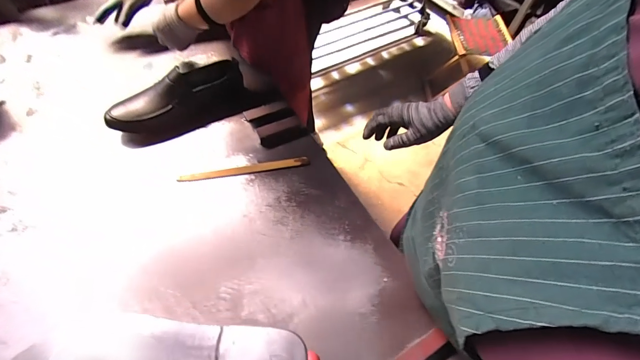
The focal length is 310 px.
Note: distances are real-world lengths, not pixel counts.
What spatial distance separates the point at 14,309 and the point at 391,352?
0.593 metres

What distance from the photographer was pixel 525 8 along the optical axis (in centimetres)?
184.9

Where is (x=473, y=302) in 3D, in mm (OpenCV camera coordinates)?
(101, 81, 202)

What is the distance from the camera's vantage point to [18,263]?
51.7 cm

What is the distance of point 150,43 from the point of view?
2.728 feet

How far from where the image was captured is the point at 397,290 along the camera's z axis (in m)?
0.529

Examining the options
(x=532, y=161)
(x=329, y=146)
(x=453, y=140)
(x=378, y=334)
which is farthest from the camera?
(x=329, y=146)

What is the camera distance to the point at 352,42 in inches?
80.04

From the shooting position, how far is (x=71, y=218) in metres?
0.566

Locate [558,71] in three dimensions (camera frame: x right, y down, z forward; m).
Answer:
(0.147, -0.067, 0.189)

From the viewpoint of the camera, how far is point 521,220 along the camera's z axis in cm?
19.3

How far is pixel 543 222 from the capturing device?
182 millimetres

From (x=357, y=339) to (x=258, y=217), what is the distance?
0.274 m

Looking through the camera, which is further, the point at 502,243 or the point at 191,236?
the point at 191,236

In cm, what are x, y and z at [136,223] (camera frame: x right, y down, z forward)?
(-34.0, 8.1, 56.7)

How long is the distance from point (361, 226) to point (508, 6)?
222.0cm

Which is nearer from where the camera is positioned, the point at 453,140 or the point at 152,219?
the point at 453,140

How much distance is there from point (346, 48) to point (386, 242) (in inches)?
66.36

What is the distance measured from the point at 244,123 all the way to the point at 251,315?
0.413 metres

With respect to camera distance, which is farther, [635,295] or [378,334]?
[378,334]

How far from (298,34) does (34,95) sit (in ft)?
2.064

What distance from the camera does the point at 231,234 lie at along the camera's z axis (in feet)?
1.864

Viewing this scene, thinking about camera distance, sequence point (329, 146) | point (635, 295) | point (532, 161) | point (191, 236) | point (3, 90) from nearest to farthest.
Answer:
point (635, 295) < point (532, 161) < point (191, 236) < point (3, 90) < point (329, 146)
